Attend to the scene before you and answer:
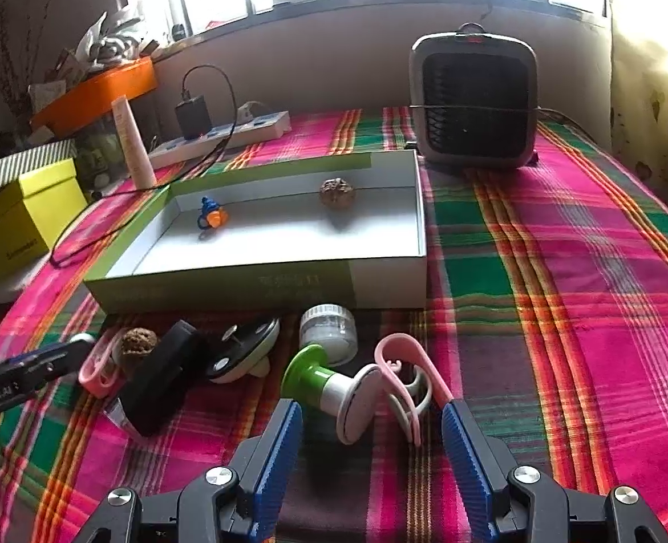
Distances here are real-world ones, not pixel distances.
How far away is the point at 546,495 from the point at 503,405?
0.082 metres

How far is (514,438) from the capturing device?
0.119 meters

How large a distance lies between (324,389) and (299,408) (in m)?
0.022

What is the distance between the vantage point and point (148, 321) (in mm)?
219

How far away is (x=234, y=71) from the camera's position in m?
0.603

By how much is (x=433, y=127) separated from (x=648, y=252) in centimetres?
21.4

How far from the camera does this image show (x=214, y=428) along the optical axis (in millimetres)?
150

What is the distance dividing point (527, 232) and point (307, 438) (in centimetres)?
19.8

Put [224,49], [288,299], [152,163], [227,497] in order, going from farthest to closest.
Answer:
[224,49] → [152,163] → [288,299] → [227,497]

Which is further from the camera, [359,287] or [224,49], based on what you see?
[224,49]

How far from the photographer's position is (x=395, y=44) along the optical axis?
532mm

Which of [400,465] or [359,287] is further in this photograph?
[359,287]

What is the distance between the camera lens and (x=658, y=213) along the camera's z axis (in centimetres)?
22.5

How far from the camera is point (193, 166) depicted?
464mm

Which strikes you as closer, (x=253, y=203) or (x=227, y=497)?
(x=227, y=497)

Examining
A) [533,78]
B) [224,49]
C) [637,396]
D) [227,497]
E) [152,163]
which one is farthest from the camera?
[224,49]

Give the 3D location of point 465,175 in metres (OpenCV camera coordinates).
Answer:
(0.119, -0.092, 0.302)

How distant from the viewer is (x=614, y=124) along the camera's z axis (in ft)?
1.571

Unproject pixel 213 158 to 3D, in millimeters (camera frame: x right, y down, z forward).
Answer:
(-178, -168, 478)

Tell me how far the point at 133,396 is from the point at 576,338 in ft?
0.739

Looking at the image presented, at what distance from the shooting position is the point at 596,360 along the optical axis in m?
0.136

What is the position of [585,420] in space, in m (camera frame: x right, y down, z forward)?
(0.110, 0.062, 0.115)

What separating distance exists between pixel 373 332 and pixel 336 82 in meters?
0.568
